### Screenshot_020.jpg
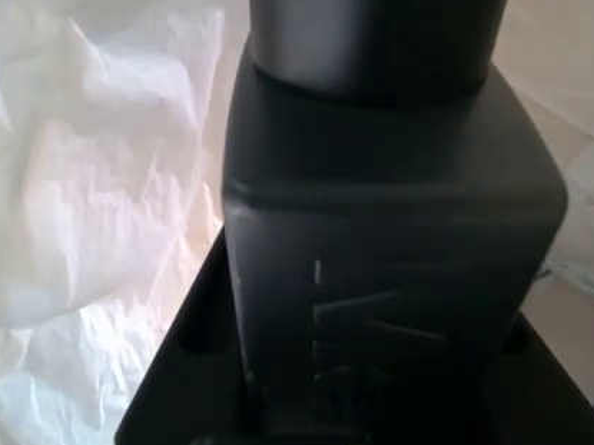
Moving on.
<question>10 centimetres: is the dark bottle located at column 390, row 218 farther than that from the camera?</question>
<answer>no</answer>
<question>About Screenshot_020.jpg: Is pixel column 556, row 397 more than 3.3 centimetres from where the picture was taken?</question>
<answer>yes</answer>
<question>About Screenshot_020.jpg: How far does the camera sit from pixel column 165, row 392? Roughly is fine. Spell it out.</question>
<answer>seven centimetres</answer>
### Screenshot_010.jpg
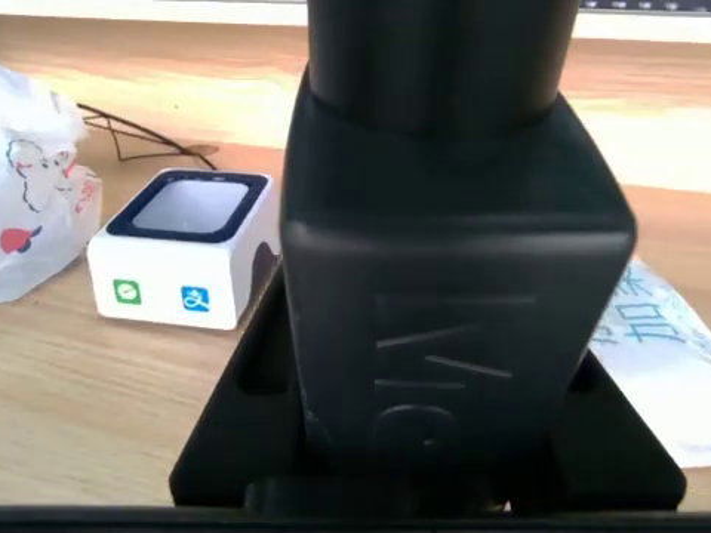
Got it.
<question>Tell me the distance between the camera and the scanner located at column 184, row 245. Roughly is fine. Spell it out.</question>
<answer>twenty-nine centimetres</answer>
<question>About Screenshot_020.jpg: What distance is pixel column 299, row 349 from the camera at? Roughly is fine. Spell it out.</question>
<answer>six centimetres</answer>
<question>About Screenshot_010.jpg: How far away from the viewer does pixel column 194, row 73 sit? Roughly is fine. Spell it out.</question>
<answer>sixty-one centimetres</answer>
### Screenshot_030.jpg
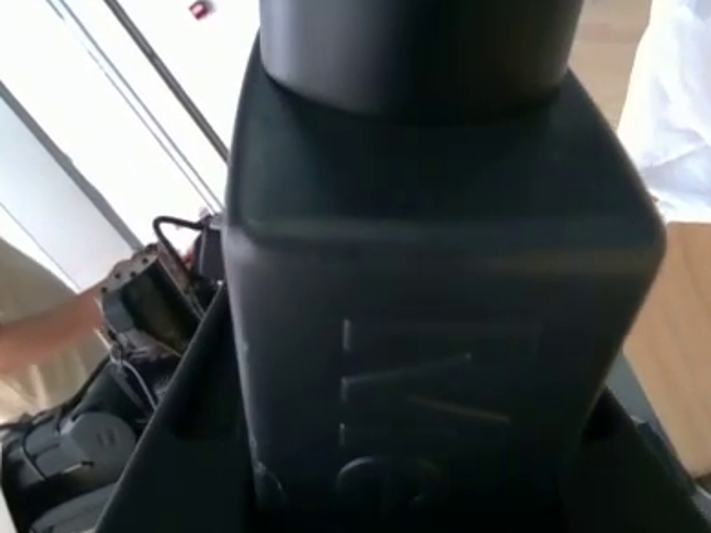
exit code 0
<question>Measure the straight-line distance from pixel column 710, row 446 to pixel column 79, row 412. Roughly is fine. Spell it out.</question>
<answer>one hundred twenty-four centimetres</answer>
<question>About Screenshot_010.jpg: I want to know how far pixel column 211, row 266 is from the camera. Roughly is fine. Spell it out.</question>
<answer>twenty-nine centimetres</answer>
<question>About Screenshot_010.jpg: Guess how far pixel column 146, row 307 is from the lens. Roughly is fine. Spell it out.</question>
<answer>thirty-one centimetres</answer>
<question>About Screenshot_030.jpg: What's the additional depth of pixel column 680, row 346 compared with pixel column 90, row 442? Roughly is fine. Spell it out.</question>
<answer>sixty-six centimetres</answer>
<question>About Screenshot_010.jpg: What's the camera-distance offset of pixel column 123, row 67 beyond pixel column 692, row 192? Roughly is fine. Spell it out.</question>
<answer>eleven centimetres</answer>
